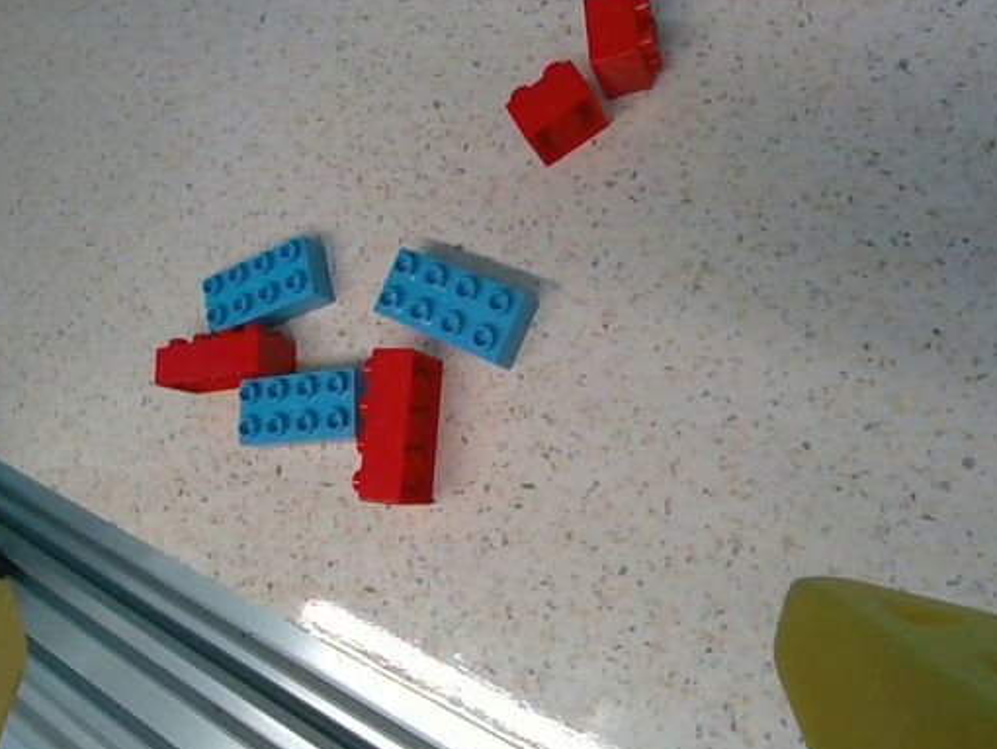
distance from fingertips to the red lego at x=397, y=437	22cm.
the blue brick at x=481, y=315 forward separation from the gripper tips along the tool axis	22cm.
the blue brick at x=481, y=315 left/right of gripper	Right.
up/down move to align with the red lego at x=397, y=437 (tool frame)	Down: 10cm.
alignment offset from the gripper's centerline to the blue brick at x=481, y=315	Right: 4cm, down: 6cm.
